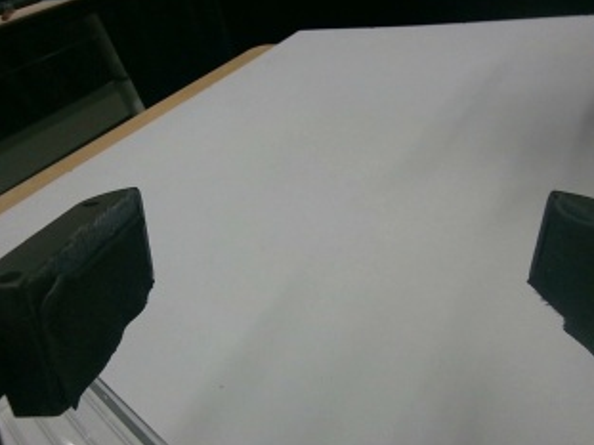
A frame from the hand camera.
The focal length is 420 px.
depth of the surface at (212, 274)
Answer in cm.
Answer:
25.0 cm
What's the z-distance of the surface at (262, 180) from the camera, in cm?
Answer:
32.2 cm
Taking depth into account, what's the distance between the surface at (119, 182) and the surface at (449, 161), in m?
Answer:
0.281 m
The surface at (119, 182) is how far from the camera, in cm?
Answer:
37.7 cm
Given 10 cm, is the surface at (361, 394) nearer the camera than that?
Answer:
no
